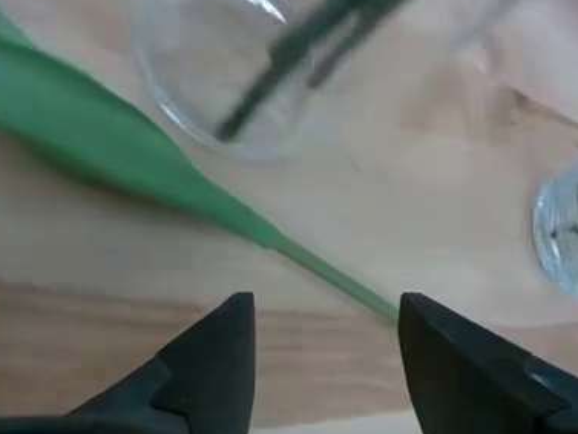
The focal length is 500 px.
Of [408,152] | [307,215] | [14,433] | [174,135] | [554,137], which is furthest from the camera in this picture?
[554,137]

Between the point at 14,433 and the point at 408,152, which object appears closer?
the point at 14,433

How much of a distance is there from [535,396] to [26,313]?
0.302ft

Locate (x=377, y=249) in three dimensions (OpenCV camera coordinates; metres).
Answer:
(0.029, 0.011, 0.162)

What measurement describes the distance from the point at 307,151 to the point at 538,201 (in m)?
0.131

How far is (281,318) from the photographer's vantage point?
0.445 feet

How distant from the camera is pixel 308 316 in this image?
0.141 metres

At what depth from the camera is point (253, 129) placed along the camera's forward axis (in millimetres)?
140

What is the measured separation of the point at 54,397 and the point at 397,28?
6.50 inches

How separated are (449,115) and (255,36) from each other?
0.095 metres

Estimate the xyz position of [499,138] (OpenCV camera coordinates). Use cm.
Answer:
(9.2, -3.4, 21.9)

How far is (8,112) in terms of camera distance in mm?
95

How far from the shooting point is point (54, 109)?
9.9 cm

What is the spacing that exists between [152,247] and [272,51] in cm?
6.7

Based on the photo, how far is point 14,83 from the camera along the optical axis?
95 millimetres

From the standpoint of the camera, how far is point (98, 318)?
4.22 inches

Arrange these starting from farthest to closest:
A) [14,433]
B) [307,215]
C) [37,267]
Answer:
[307,215] > [37,267] > [14,433]

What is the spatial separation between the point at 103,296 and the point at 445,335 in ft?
0.236

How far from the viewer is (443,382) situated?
8.3cm

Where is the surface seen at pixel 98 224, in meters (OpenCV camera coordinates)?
(-0.043, 0.002, 0.110)

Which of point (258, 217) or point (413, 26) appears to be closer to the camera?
point (258, 217)

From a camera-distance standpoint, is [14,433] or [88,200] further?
[88,200]

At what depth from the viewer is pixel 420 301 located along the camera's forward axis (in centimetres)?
10.1
